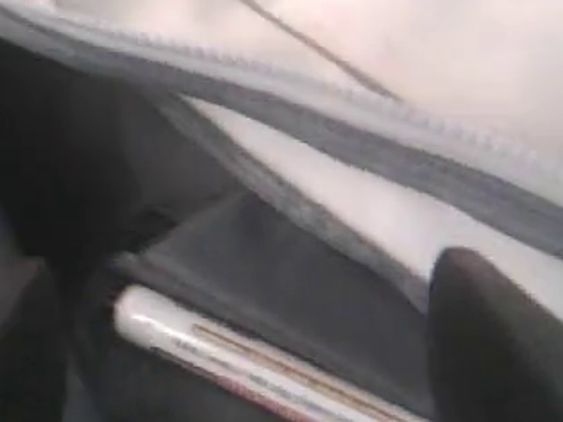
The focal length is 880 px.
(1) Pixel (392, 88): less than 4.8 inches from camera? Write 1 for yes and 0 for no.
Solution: 0
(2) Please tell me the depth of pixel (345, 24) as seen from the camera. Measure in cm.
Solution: 23.8
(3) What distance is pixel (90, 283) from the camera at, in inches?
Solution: 9.3
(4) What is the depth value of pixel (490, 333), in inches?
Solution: 3.8
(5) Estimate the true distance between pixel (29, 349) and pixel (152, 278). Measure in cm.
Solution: 11.8
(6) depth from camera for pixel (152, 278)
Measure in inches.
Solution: 8.5
